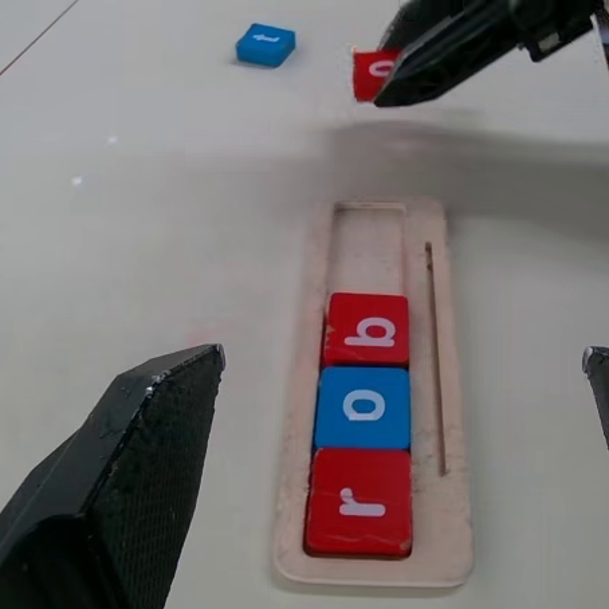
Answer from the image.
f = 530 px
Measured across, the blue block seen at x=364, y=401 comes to 31 millimeters.
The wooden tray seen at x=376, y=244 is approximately 59 millimeters in width.
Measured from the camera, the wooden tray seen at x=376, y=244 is 232 millimeters away.
